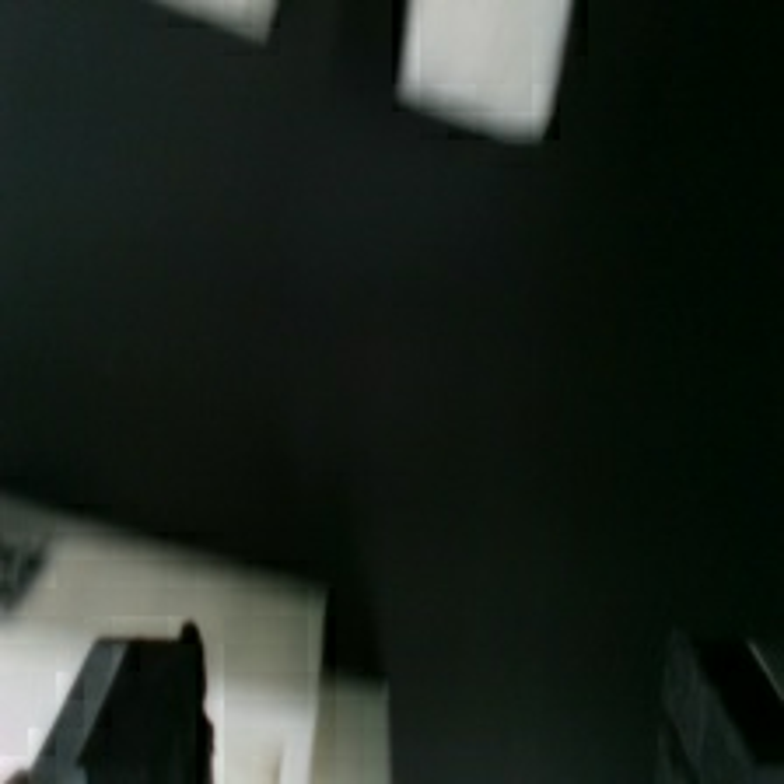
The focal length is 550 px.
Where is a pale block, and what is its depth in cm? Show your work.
Pixel: (481, 57)
Opposite edges: (397, 71), (561, 71)
Size in pixels = 561 - 397 = 164 px
True size ≈ 3.3 cm
Distance = focal length * true size / size in pixels = 550 * 3.3 / 164 = 11.1 cm
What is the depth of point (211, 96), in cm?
13.8
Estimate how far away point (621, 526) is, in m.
0.162
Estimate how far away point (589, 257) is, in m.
0.150
